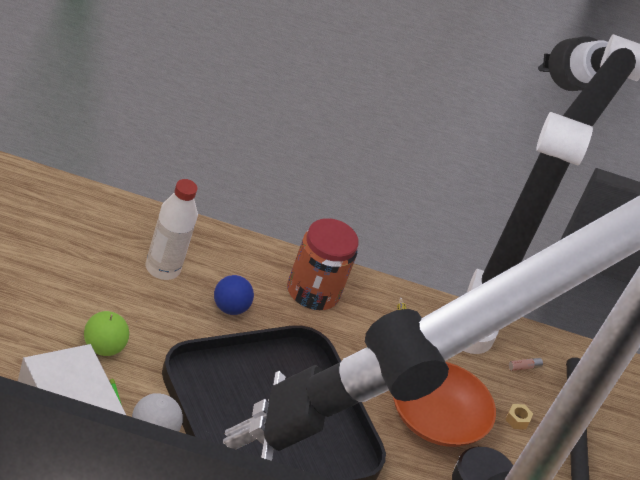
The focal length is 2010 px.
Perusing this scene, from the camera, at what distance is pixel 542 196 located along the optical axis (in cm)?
269.7

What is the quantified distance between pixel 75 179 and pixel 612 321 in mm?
956

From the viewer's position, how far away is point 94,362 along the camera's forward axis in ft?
8.596

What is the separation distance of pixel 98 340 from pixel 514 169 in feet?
6.611

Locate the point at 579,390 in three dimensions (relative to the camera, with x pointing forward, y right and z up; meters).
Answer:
(2.412, 0.312, -0.181)

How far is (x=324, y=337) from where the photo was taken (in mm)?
2842

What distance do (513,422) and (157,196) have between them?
5.027 feet

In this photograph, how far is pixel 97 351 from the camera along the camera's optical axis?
2.719 meters

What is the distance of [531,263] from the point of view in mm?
2123

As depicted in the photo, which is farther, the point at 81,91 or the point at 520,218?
the point at 81,91

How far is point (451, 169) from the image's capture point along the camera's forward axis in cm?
450.1

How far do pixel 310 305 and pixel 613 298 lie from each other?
5.211 ft

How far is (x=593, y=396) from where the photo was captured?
7.905 ft

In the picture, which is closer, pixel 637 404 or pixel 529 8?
pixel 637 404

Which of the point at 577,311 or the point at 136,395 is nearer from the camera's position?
the point at 136,395

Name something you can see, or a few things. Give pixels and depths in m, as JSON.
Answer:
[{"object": "bottle", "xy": [173, 232], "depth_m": 2.805}, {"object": "jar", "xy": [323, 264], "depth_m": 2.834}]

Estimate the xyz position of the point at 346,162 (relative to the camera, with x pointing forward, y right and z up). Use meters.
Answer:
(4.427, 0.058, 0.171)

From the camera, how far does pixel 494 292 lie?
210.4 cm
